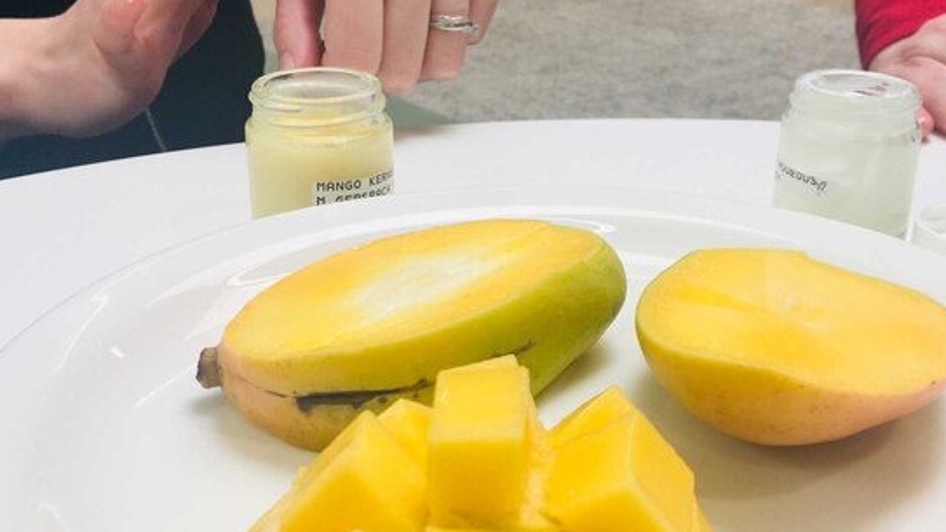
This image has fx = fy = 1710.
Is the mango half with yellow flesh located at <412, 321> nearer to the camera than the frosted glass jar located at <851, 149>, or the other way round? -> mango half with yellow flesh
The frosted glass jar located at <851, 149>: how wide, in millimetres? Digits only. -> 45
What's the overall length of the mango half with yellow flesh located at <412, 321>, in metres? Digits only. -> 0.109
